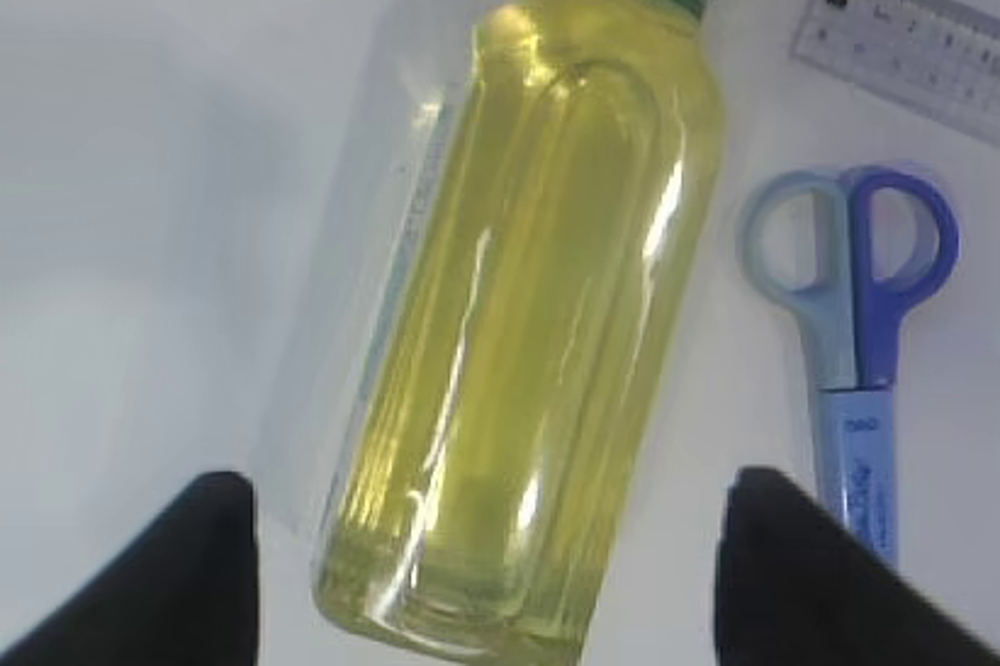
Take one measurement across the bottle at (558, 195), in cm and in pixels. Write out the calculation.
True size ≈ 5.8 cm
Edges: (445, 163), (700, 236)
Size in pixels = √((700 - 445)² + (236 - 163)²) = 265 px
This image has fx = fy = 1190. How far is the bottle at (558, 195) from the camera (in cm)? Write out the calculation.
Depth = focal length · true size / size in pixels = 1190 · 5.8 / 265 = 26.0 cm
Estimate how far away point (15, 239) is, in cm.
29.4
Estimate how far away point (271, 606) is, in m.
0.298
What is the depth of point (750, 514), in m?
0.110
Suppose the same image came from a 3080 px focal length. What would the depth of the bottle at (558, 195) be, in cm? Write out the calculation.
Depth = focal length · true size / size in pixels = 3080 · 5.8 / 265 = 67.4 cm
